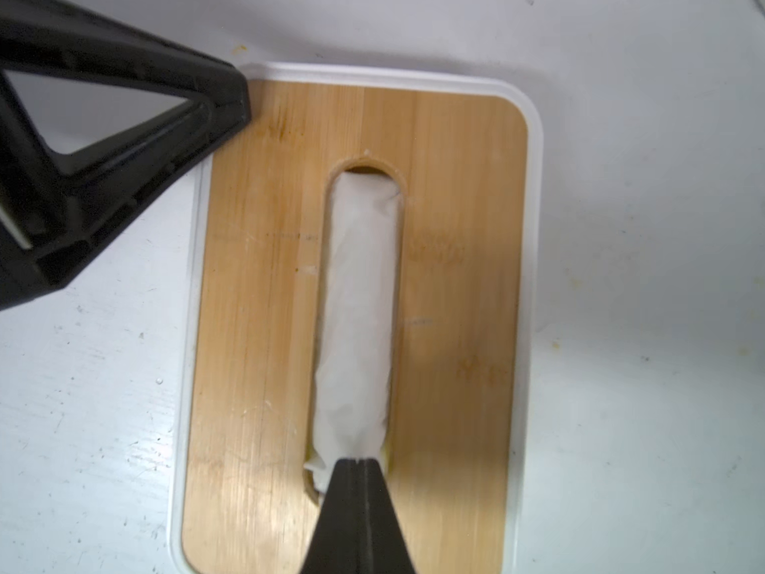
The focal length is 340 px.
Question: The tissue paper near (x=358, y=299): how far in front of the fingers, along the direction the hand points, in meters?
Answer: 0.043 m

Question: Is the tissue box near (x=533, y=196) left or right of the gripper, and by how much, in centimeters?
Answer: 6.4 cm right

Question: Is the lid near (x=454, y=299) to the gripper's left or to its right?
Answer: Right

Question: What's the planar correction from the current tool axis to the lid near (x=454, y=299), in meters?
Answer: 0.036 m right, 0.029 m up

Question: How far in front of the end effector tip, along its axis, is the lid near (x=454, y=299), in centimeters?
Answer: 4.4 cm

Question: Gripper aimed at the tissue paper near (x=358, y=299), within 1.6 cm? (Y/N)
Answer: N

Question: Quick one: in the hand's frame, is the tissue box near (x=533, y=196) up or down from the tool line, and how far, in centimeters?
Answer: 6.0 cm up

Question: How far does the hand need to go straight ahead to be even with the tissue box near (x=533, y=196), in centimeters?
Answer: 6.1 cm

